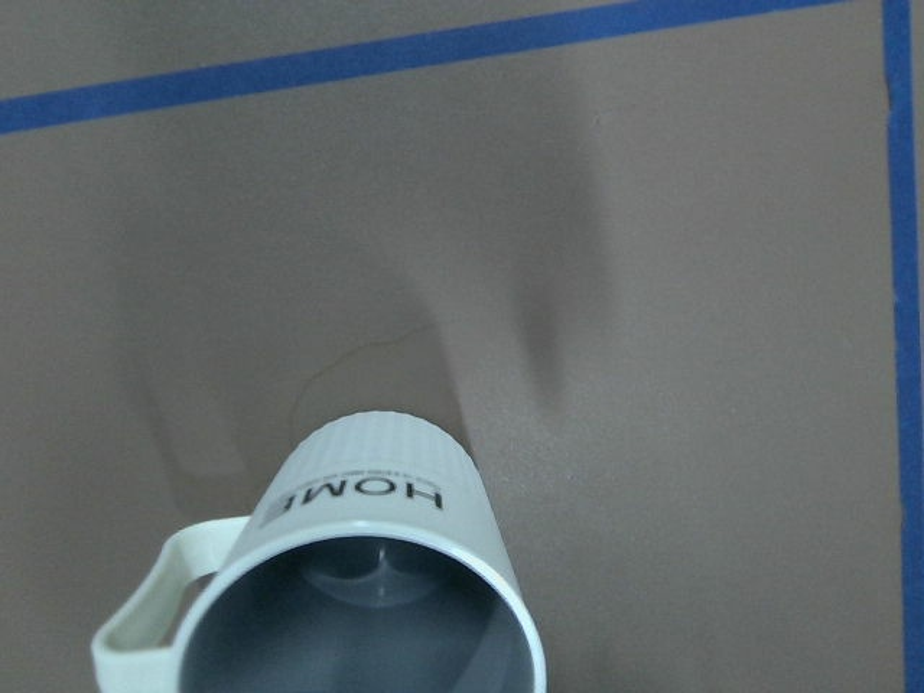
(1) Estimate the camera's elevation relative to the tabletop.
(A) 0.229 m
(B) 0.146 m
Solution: A
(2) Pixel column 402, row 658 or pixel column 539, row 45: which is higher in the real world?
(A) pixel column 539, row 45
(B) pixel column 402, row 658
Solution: B
